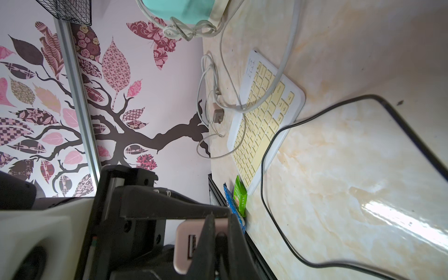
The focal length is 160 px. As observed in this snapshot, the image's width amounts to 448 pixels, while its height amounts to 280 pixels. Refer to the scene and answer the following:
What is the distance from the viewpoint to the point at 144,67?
606mm

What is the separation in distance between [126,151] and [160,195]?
60.7 cm

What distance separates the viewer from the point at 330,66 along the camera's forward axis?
161mm

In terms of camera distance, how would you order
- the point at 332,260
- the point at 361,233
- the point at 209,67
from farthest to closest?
the point at 209,67 → the point at 332,260 → the point at 361,233

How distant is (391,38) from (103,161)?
0.776 m

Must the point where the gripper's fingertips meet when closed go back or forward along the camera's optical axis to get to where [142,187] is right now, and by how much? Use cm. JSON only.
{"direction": "forward", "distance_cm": 2.9}

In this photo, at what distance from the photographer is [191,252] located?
9.6cm

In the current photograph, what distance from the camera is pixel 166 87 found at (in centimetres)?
64.2

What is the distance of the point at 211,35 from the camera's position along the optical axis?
1.221ft

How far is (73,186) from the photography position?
58.3cm

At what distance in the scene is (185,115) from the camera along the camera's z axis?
0.685 meters

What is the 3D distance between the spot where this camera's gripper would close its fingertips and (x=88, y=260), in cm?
9.5

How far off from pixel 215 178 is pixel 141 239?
522mm

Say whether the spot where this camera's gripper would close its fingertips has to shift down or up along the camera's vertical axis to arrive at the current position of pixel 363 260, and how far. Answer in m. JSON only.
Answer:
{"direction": "down", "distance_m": 0.063}

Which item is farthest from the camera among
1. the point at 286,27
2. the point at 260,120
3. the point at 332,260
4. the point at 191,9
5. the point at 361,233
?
the point at 191,9

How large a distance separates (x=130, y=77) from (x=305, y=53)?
61.0cm

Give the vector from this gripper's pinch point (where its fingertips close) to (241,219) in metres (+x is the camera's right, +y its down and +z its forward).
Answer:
(0.055, 0.141, 0.285)

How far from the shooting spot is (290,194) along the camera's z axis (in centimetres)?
23.5

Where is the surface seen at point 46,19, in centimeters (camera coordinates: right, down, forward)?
(-54.1, -33.9, 49.1)

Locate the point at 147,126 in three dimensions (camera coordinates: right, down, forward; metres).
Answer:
(-0.293, -0.031, 0.642)

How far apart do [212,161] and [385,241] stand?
0.556m

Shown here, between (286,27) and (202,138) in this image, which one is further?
(202,138)

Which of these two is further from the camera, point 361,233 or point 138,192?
point 361,233

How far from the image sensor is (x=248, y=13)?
0.291m

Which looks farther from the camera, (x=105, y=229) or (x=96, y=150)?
(x=96, y=150)

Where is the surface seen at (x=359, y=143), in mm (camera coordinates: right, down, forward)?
(130, 8, 144)

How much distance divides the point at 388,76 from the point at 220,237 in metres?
0.165
